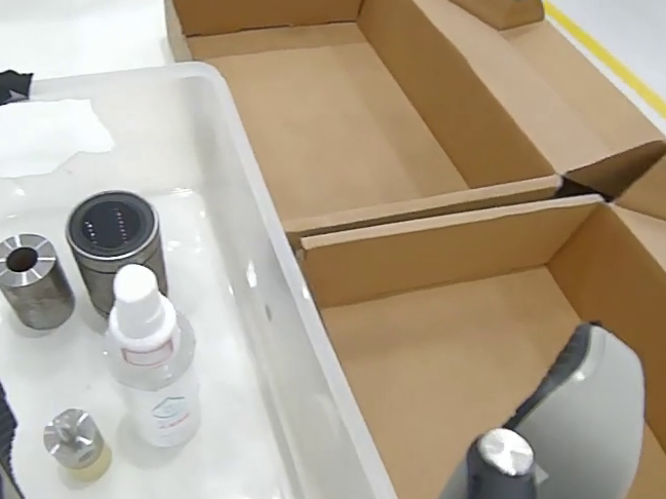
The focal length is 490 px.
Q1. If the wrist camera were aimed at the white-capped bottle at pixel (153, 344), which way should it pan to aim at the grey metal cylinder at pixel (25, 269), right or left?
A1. Left

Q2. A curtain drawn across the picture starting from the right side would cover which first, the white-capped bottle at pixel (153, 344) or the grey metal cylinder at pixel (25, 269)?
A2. The white-capped bottle

